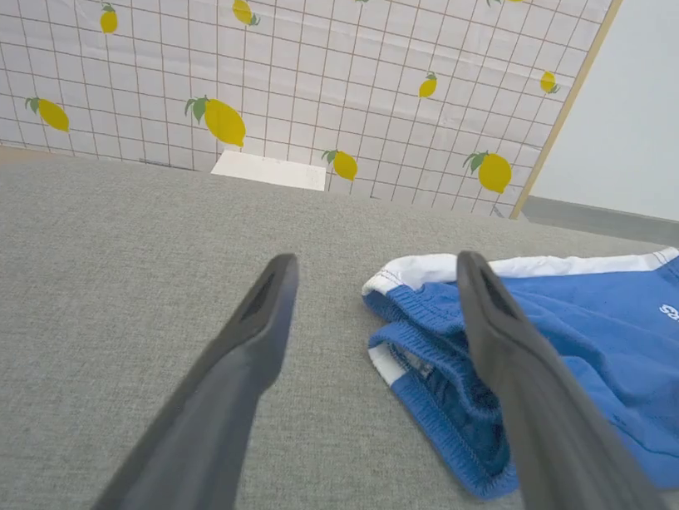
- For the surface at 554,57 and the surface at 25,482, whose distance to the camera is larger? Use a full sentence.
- In this photo, of the surface at 554,57 and the surface at 25,482, the more distant one is the surface at 554,57.
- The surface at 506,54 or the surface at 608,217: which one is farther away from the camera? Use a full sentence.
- As for the surface at 506,54 and the surface at 608,217, the farther away is the surface at 608,217.
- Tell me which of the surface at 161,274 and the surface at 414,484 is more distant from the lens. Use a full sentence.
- Given the surface at 161,274 and the surface at 414,484, the farther one from the lens is the surface at 161,274.
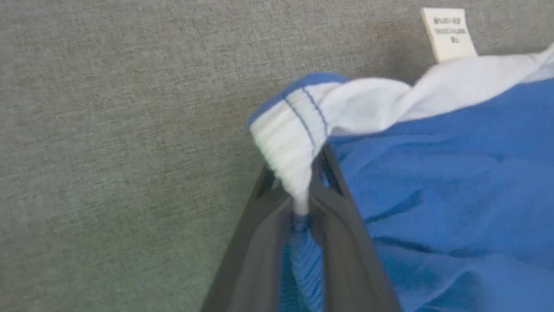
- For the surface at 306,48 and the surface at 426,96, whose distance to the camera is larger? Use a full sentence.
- In this photo, of the surface at 306,48 and the surface at 426,96, the more distant one is the surface at 306,48.
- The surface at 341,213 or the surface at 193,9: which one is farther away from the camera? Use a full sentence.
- As for the surface at 341,213 and the surface at 193,9, the farther away is the surface at 193,9.
